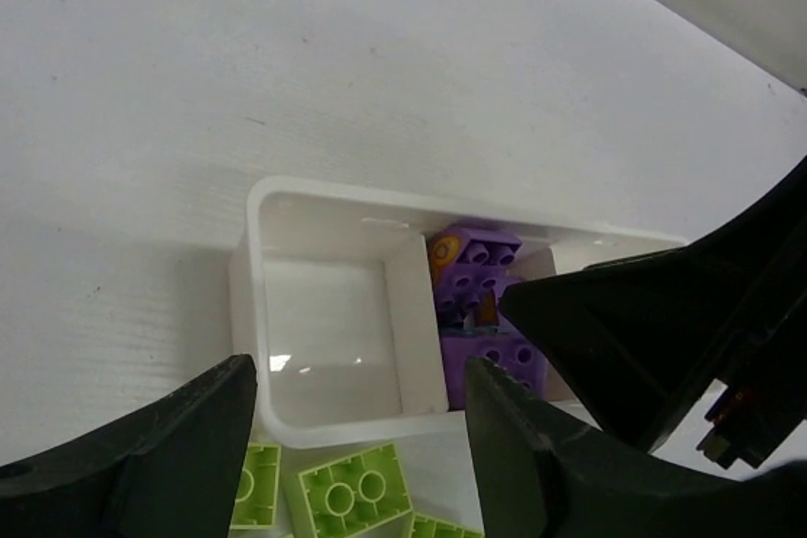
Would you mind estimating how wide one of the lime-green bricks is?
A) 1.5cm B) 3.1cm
B

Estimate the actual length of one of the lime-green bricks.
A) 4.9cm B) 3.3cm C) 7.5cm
A

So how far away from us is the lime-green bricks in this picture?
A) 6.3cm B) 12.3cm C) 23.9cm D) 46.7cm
C

